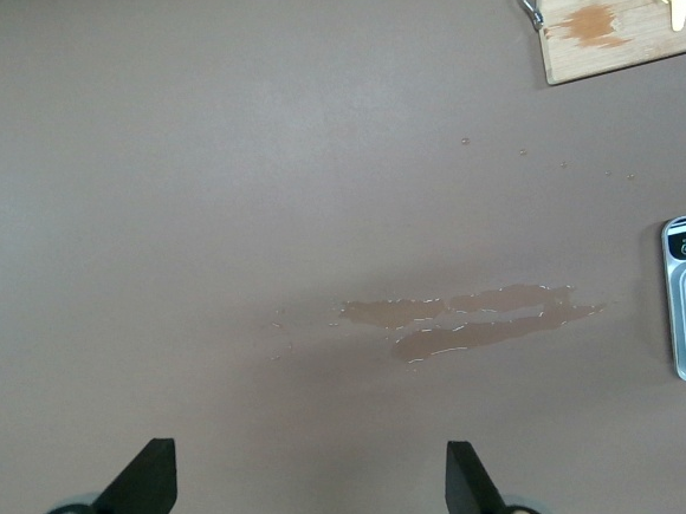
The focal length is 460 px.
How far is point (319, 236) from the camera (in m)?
0.542
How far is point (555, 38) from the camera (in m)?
0.497
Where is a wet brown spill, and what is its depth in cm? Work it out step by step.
Position in the image: (589, 25)
Endpoints: (577, 39), (614, 19)
Apparent span = √((614 - 577)² + (39 - 19)²) = 42 px
Physical span ≈ 4.3 cm
Depth = focal length · physical span / apparent span = 460 · 4.3 / 42 = 47.1 cm
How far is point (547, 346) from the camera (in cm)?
56.6
